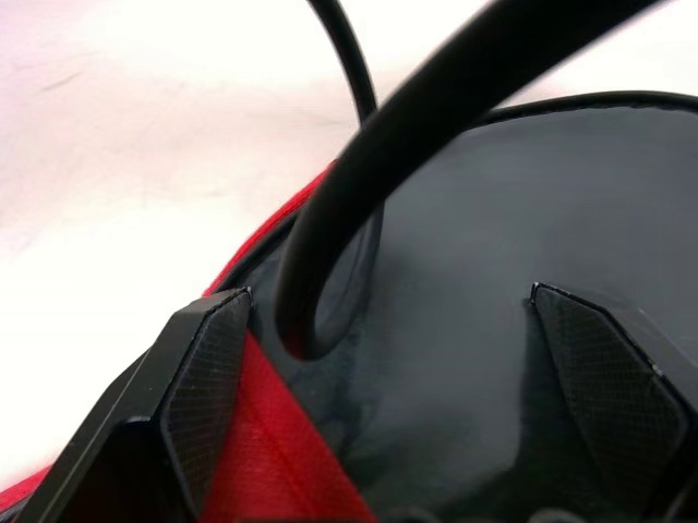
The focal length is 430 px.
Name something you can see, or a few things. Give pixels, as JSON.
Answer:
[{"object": "black cable", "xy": [360, 218]}]

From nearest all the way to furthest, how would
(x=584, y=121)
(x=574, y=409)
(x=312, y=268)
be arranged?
(x=312, y=268)
(x=574, y=409)
(x=584, y=121)

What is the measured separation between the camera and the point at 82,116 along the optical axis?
0.18 m

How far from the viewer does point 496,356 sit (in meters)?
0.10

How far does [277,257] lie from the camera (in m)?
0.11

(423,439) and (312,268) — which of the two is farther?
(423,439)

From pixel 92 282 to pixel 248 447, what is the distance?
0.08 metres

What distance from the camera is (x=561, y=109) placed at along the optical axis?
0.13 meters

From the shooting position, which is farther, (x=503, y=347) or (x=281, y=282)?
(x=503, y=347)

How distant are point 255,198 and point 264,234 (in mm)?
38

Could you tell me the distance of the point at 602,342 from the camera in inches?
2.88

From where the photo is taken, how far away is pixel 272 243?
0.11 metres

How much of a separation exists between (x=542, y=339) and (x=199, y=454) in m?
0.08

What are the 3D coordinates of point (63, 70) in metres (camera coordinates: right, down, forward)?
(-0.135, -0.093, 0.206)

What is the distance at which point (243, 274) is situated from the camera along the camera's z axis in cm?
10.8

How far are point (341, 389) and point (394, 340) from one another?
16mm

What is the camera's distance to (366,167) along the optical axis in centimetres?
4.8

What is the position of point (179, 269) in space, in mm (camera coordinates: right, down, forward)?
(-49, 3, 129)
